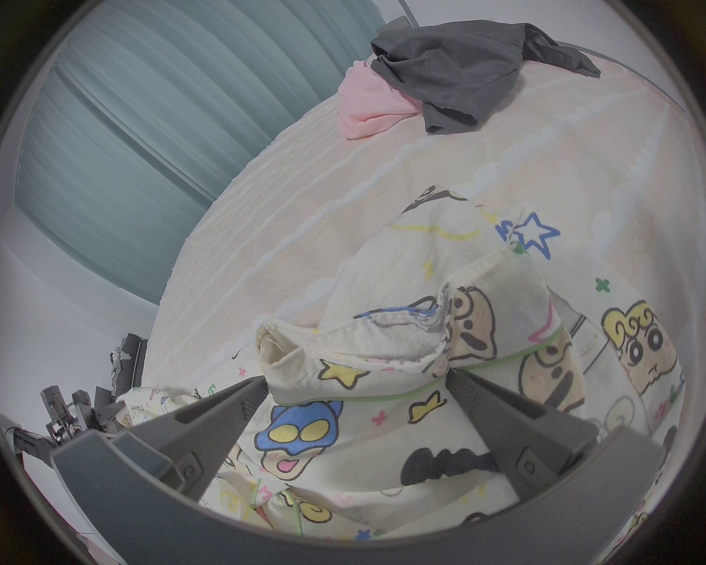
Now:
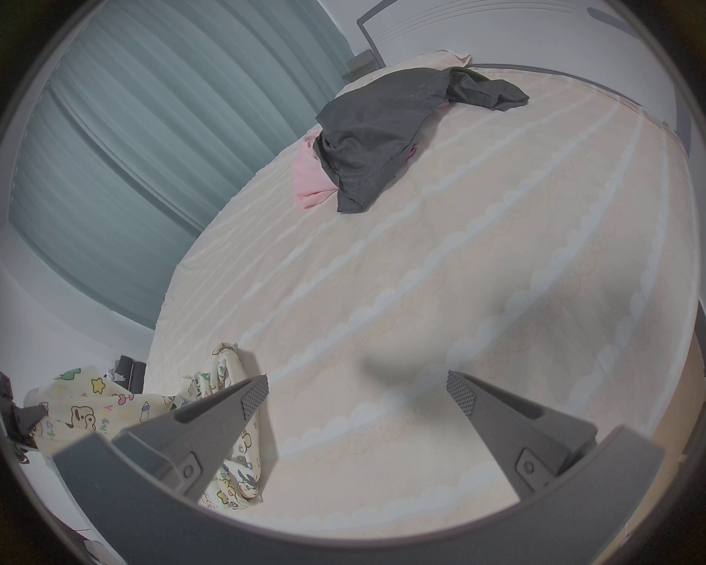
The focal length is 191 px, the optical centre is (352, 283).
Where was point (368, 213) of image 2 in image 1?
[481, 133]
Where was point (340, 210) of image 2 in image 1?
[430, 129]
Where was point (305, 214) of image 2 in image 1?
[359, 145]
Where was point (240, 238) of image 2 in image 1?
[258, 193]
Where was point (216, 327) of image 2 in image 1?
[217, 305]
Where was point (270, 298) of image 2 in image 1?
[309, 256]
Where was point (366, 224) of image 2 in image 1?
[489, 143]
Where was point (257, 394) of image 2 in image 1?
on the gripper
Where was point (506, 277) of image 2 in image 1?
out of view
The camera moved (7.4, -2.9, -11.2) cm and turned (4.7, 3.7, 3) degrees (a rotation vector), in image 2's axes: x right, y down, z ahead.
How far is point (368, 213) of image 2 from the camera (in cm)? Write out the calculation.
In image 1: (481, 133)
Lens distortion: too large to triangulate
Estimated depth ≈ 24.2 cm
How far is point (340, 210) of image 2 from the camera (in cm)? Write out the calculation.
In image 1: (430, 129)
Lens distortion: too large to triangulate
Estimated depth ≈ 26.3 cm
